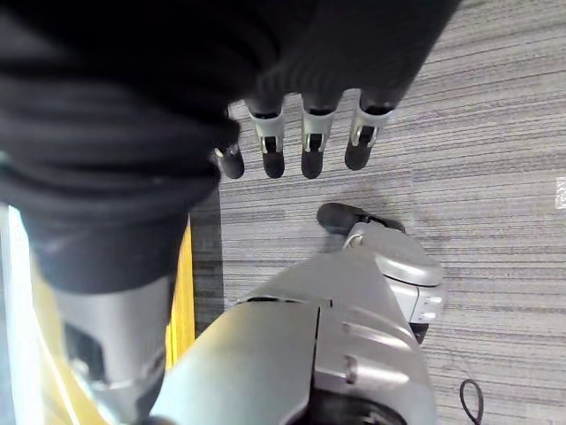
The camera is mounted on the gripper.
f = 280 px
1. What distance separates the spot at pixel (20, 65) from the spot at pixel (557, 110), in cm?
I get 67.6 centimetres.
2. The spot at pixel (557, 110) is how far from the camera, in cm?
Looks like 45.2 centimetres.
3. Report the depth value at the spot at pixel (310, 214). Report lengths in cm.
Close to 63.5 centimetres.
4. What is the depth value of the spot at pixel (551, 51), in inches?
17.7 inches from the camera.
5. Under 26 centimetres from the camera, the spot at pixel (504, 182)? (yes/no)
no
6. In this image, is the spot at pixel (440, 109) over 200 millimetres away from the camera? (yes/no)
yes
